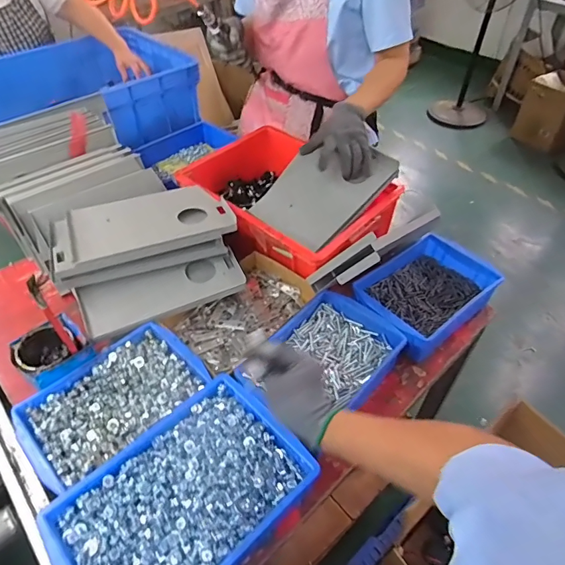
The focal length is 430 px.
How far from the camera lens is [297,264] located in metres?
0.822

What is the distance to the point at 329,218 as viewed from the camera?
85.5cm

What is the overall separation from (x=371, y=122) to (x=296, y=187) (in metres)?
0.460

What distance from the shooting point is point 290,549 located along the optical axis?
1049 millimetres

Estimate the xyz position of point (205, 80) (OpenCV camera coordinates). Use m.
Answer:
(-0.341, -0.899, 1.933)

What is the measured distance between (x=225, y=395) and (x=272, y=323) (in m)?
0.190

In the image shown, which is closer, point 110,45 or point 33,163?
point 33,163

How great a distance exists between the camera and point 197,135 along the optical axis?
4.142ft

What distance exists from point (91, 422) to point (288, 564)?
0.680 m

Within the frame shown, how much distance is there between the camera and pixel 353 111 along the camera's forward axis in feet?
2.906

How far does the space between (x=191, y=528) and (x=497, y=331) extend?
62.11 inches

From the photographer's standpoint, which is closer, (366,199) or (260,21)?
(366,199)

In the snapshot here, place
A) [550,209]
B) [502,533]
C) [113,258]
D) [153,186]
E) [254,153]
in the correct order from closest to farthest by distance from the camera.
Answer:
1. [502,533]
2. [113,258]
3. [153,186]
4. [254,153]
5. [550,209]

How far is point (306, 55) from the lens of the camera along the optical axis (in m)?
1.008

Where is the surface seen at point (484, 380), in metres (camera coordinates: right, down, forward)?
(0.810, 0.392, 1.741)

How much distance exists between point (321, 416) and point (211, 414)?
0.577 ft

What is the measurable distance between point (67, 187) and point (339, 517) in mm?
1005

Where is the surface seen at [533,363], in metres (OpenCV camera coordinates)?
(0.981, 0.315, 1.697)

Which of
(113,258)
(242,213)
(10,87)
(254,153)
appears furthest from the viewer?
(10,87)

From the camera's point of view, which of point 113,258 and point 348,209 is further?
point 348,209

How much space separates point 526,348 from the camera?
171.7 cm

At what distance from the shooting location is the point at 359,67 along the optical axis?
1025mm

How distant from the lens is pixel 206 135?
4.104ft
